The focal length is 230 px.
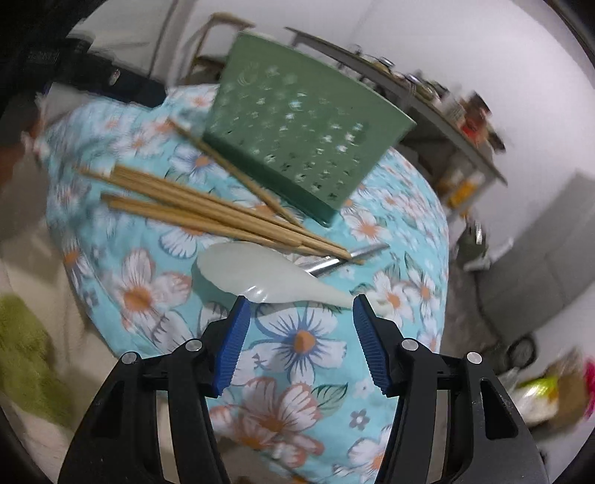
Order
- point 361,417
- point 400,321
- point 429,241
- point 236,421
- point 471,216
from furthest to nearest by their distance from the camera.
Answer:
point 471,216 → point 429,241 → point 400,321 → point 361,417 → point 236,421

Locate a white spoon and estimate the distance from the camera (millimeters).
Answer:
[268,276], 151 millimeters

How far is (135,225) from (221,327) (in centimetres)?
11.6

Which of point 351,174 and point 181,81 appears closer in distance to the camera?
point 351,174

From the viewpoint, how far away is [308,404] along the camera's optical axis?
12.7 centimetres

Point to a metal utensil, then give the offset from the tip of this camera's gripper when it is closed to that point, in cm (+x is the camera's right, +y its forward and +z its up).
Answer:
[331,264], offset (2.3, 7.8, 1.9)

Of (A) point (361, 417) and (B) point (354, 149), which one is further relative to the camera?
(B) point (354, 149)

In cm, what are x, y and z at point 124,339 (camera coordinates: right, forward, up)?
(-11.5, 10.3, -6.0)

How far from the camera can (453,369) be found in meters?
0.062

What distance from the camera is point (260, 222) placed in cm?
19.1

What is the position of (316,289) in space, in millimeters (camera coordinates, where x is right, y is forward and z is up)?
(9, 165, -33)

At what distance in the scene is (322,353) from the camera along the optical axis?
0.493ft

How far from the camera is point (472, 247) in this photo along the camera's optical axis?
155.2 cm

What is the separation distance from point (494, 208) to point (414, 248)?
205.9 centimetres

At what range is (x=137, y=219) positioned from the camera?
0.461 feet

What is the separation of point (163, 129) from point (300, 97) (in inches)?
6.97

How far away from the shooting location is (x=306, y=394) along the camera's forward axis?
0.428ft

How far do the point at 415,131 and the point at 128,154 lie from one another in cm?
191.3

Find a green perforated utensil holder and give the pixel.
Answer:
[298, 123]

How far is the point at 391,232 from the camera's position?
300mm
